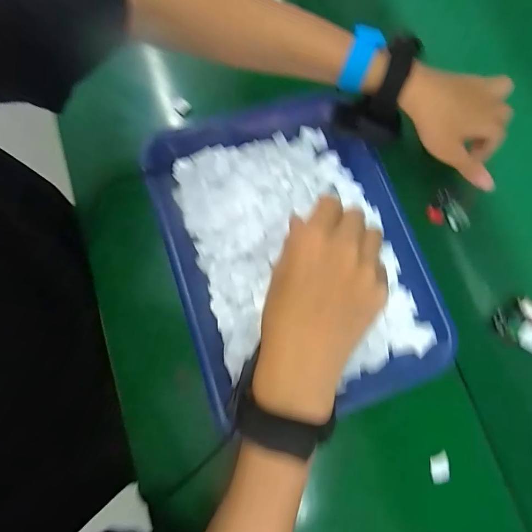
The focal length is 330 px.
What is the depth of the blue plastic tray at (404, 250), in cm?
36.0
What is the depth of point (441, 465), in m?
0.333
